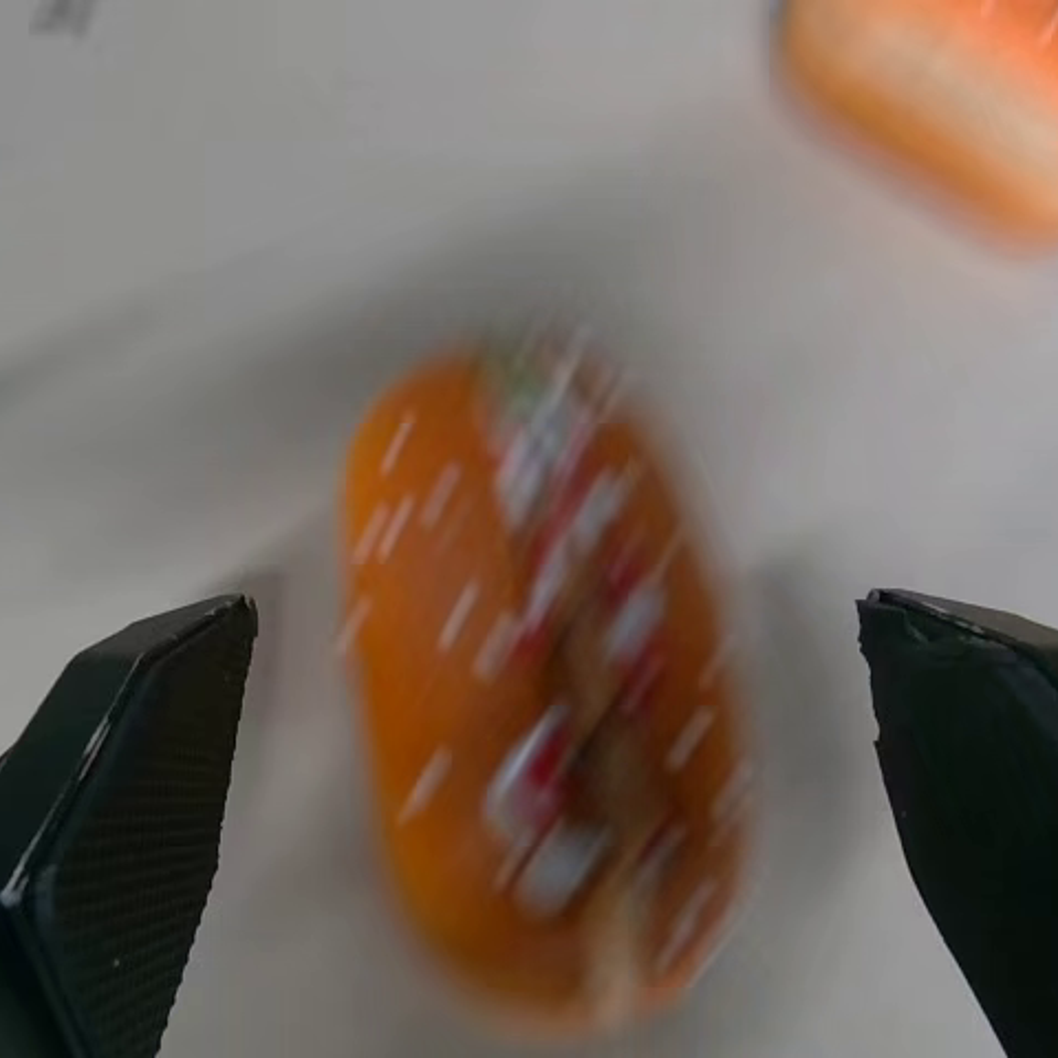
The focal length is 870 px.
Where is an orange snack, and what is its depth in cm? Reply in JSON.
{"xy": [534, 633], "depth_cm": 9.5}
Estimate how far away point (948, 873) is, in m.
0.078
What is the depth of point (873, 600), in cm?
9.5
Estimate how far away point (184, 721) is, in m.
0.077
